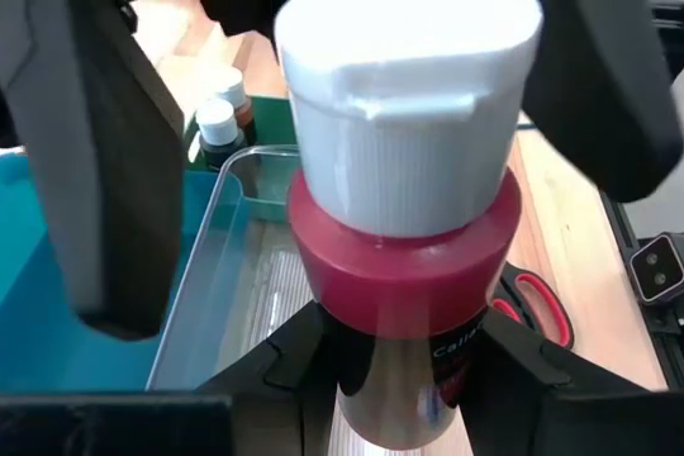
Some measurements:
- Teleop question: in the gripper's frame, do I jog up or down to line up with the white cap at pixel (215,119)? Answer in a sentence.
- It's up in the gripper's frame.
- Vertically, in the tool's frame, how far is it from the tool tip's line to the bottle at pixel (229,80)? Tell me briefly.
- 5.7 cm up in the wrist view.
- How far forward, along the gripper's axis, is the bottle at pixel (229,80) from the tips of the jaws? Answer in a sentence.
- The bottle at pixel (229,80) is 23.7 cm ahead.
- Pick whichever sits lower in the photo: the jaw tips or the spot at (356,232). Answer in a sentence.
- The jaw tips are lower in the photo.
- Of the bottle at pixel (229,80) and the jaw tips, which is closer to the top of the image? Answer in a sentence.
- The bottle at pixel (229,80) is nearer the top of the image than the jaw tips.
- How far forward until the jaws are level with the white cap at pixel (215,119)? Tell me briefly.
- 19.9 cm ahead.
